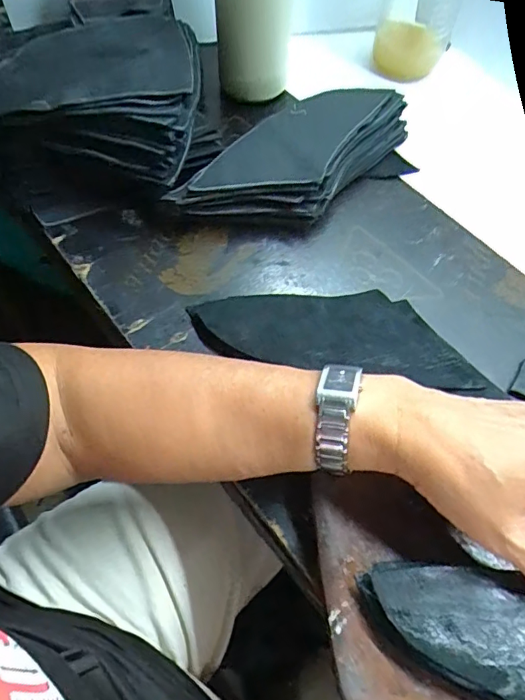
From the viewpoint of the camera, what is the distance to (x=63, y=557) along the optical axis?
37.6cm

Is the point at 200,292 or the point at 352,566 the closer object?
the point at 352,566

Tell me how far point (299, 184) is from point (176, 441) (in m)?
0.211

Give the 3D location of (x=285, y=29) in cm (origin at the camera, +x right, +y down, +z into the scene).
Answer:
(1.9, -25.8, 40.2)

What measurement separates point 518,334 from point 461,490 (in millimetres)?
173

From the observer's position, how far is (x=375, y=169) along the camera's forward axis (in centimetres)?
41.8

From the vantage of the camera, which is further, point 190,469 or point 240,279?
point 240,279

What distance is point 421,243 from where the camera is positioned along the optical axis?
0.395 meters

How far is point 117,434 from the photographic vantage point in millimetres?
273

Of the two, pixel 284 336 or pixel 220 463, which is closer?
pixel 220 463

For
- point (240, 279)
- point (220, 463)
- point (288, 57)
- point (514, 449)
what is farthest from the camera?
point (288, 57)

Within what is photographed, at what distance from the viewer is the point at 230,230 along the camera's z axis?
1.275 ft

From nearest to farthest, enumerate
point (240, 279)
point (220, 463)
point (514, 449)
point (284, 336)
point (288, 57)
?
point (514, 449)
point (220, 463)
point (284, 336)
point (240, 279)
point (288, 57)

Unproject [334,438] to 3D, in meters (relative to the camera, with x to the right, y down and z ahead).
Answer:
(0.037, 0.045, 0.257)

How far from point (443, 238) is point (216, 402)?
24.2 centimetres

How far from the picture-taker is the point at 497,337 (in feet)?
1.188

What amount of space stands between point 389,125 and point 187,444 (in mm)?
309

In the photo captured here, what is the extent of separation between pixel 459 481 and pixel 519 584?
69 mm

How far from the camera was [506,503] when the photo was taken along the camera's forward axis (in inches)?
9.23

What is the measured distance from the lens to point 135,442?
0.273m

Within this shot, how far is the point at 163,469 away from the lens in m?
0.282

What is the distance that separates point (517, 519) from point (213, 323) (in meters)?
0.217

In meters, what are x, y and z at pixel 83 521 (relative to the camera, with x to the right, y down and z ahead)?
(-0.139, 0.134, 0.388)
